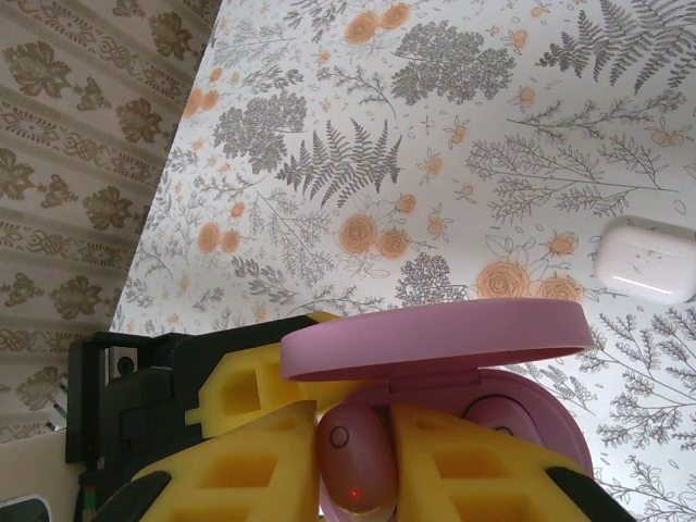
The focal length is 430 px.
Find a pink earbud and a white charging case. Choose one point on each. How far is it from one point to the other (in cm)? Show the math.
Pink earbud: at (357, 451), depth: about 7.7 cm
White charging case: at (647, 259), depth: about 27.6 cm
Offset in the image plane: about 19.7 cm
Depth offset = 27.6 - 7.7 = 19.9 cm
Straight-line distance = sqrt(offset in the image plane^2 + depth offset^2) = sqrt(19.7^2 + 19.9^2) = 28.0 cm
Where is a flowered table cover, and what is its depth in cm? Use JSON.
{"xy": [435, 131], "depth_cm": 39.9}
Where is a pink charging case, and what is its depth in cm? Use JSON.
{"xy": [544, 407], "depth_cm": 9.7}
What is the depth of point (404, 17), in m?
0.44
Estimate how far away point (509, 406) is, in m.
0.10
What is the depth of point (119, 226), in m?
0.66
